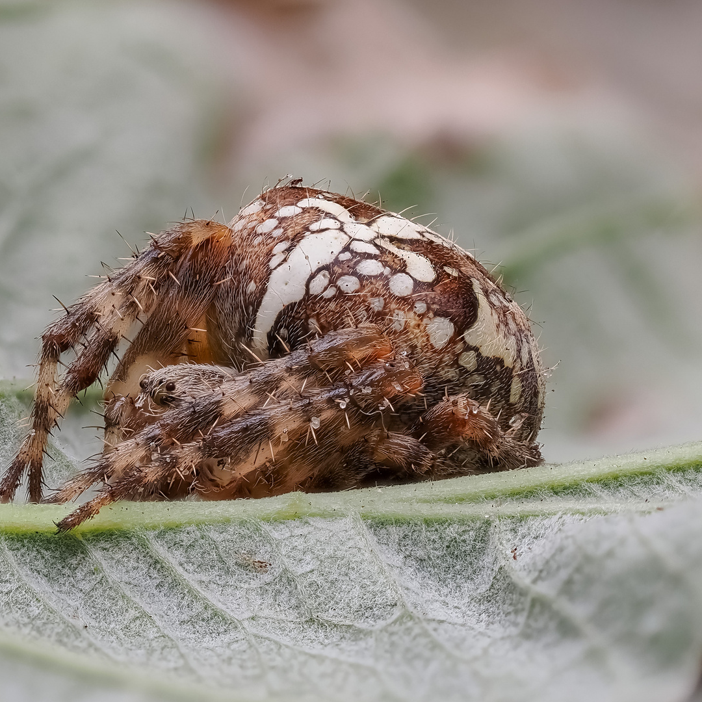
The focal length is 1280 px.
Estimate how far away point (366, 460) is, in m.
0.044
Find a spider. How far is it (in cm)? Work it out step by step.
Pixel: (290, 362)
Edge pixels: (38, 383), (535, 341)
Size in the image = sqrt((535 - 38)**2 + (383 - 341)**2) = 499 px
Physical size ~ 1.7 cm
Distance = focal length * physical size / size in the image = 1280 * 1.7 / 499 = 4.4 cm
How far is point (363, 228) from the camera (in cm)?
4.5
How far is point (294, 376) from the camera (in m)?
0.042
